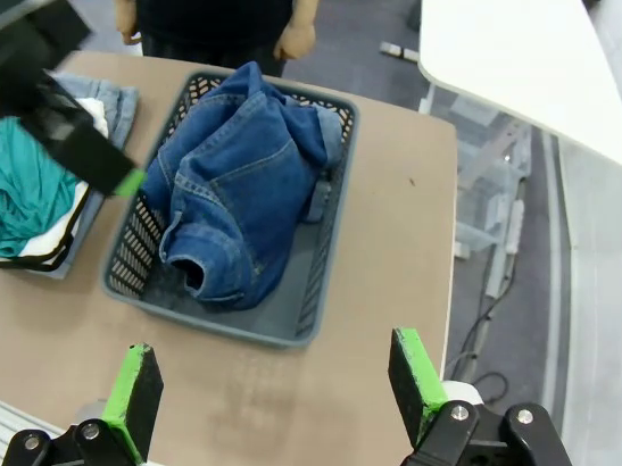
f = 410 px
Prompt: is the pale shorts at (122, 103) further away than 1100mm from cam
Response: no

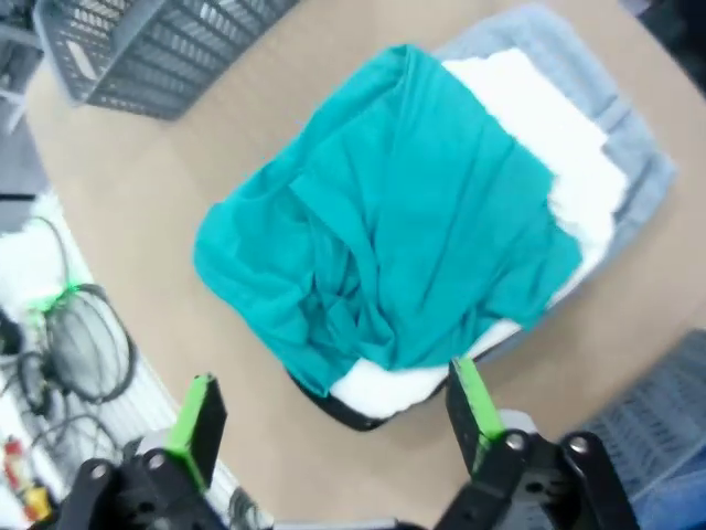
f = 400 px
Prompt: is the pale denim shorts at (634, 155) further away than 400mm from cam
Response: no

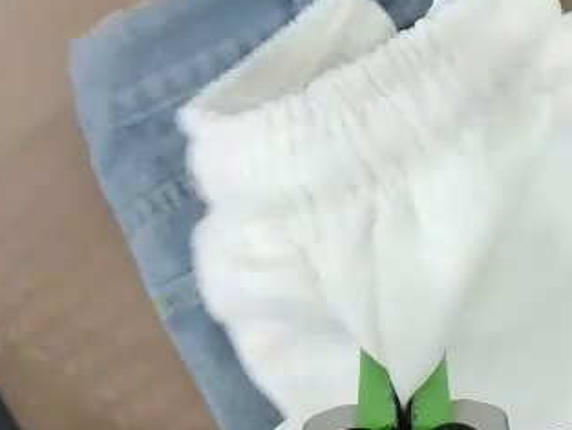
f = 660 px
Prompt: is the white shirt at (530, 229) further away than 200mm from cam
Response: no

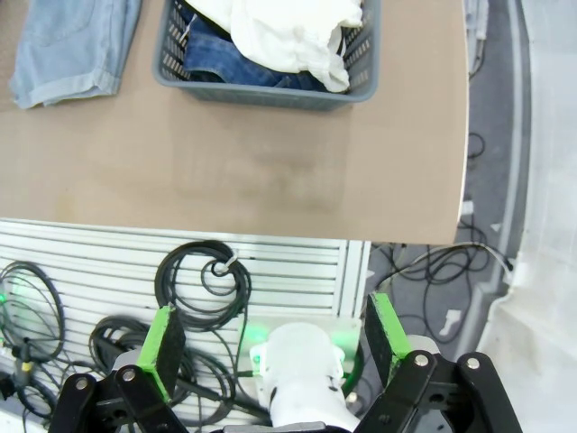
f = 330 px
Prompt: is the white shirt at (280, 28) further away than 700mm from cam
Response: no

